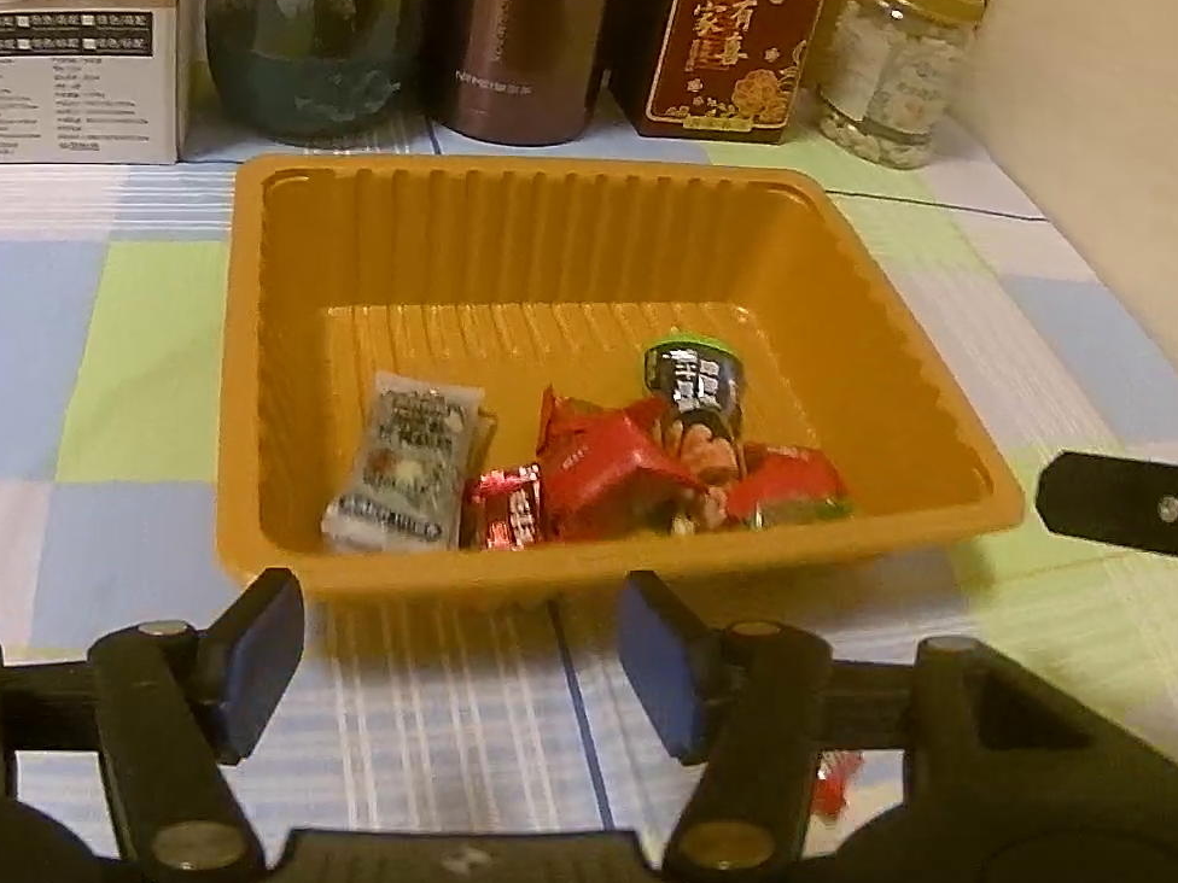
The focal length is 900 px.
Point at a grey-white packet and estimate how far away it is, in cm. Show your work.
Location: (402, 466)
Edges: (355, 456), (466, 487)
Span in the image = √((466 − 355)² + (487 − 456)²) = 115 px
Real span ≈ 4.0 cm
Distance from the camera = focal length × real span / span in the image = 900 × 4.0 / 115 = 31.3 cm
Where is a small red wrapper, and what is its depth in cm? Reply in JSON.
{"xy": [837, 783], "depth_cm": 25.5}
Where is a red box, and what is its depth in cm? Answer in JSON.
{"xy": [729, 15], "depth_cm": 49.5}
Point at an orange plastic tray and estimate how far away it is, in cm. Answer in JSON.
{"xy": [366, 208], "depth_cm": 37.8}
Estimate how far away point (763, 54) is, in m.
0.517
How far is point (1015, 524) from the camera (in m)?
0.269
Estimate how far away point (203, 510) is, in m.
0.309
